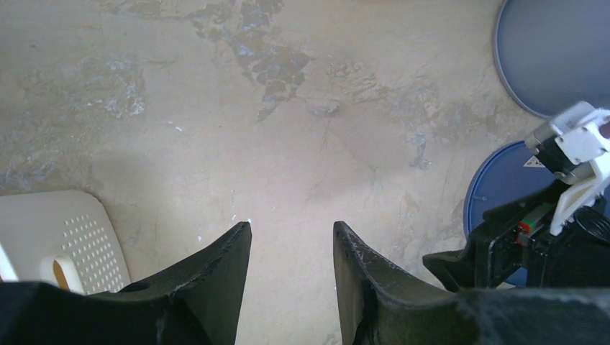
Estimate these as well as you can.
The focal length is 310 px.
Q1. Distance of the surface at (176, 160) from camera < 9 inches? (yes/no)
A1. No.

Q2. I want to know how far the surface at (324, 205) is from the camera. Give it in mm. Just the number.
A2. 455

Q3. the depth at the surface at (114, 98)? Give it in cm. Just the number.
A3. 40.0

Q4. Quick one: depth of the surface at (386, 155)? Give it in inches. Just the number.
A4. 18.5

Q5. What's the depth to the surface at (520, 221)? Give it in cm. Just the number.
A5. 20.8

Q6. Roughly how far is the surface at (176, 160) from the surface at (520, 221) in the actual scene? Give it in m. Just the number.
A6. 0.387

